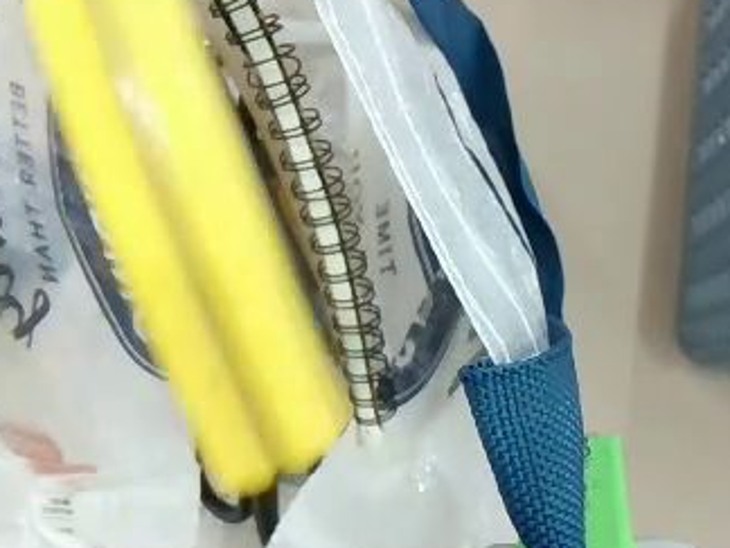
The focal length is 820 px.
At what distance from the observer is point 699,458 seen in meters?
0.346

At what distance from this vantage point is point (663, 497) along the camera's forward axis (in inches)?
13.51

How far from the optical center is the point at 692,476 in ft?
1.130

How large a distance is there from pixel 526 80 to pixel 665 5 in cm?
9.1

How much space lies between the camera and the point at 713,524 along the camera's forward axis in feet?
1.114

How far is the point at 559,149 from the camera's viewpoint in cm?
37.5

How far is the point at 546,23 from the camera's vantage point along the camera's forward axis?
0.387m

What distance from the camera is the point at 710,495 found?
0.342 metres

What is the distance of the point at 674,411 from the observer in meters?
0.351

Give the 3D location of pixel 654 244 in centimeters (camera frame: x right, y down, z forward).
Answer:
(13.4, -1.4, 36.3)

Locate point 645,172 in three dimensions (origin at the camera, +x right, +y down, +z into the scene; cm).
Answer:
(13.2, -4.9, 37.1)
